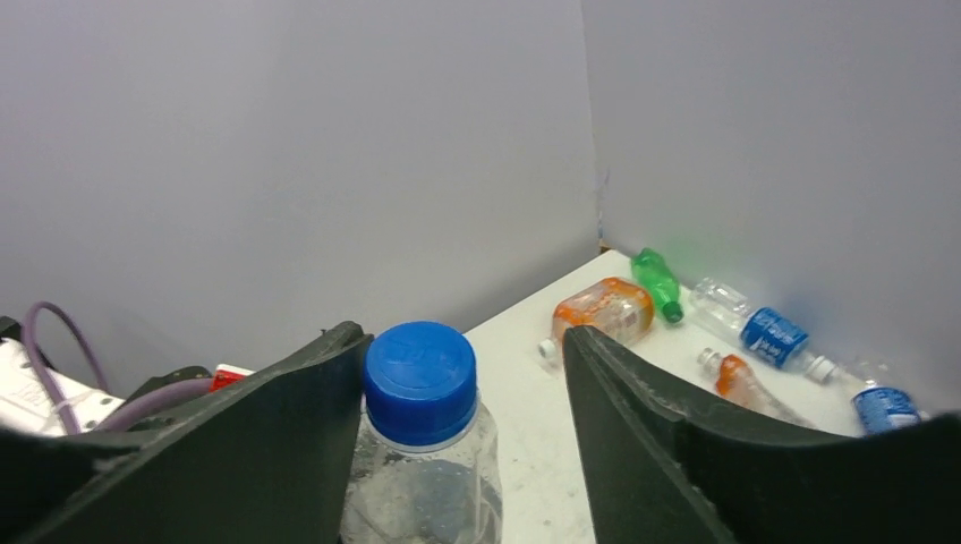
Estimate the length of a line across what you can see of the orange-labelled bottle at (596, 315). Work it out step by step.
Actual size ≈ 15.7 cm
Edges: (553, 323), (652, 306)
Apparent size = √((652 − 553)² + (323 − 306)²) = 100 px
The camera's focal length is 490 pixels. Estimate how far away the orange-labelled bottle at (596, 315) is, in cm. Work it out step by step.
Distance from the camera = focal length × actual size ÷ apparent size = 490 × 15.7 ÷ 100 = 76.9 cm
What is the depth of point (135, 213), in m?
0.578
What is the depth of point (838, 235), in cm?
60.2
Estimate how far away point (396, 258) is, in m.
0.799
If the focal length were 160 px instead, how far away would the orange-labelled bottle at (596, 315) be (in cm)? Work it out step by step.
Distance from the camera = focal length × actual size ÷ apparent size = 160 × 15.7 ÷ 100 = 25.1 cm
